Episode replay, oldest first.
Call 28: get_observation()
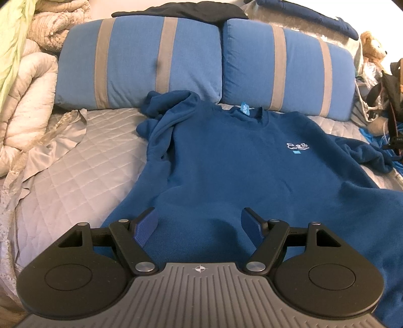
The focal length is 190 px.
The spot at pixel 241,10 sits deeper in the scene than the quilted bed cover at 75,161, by 14 centimetres.
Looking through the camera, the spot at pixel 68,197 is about 26 centimetres away.
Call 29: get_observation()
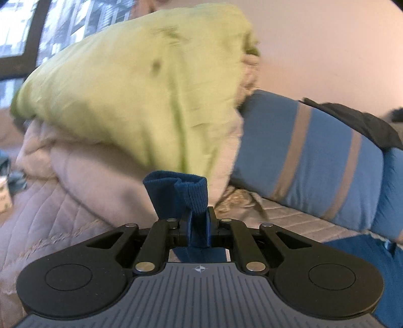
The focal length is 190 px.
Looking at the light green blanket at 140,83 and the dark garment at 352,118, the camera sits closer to the light green blanket.
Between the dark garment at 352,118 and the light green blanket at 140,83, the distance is 65 centimetres.
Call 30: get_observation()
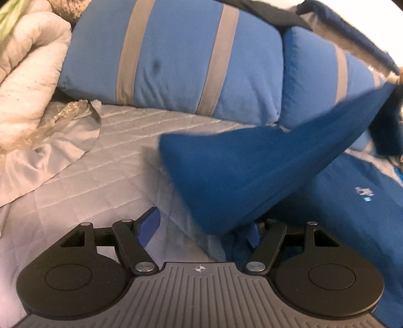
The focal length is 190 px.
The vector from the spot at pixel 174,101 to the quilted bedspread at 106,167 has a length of 24 centimetres.
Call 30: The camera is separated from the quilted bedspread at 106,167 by 24 centimetres.
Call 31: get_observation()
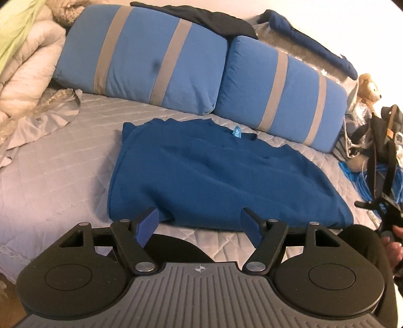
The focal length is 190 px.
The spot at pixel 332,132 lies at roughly 64 centimetres from the camera.
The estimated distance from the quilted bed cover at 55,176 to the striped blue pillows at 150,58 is 42 centimetres.
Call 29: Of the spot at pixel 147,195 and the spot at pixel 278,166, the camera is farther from the spot at pixel 278,166.
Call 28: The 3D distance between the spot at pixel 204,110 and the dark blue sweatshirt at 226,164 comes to 21 centimetres.
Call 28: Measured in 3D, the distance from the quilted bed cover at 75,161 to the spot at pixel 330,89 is 83 centimetres.
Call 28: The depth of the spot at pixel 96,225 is 23 centimetres.
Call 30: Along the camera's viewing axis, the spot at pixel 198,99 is 41 centimetres out.
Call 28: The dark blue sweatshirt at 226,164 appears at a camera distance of 31 centimetres.
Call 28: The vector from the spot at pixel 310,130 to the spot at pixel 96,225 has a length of 52 centimetres.
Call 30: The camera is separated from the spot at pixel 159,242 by 16 centimetres.
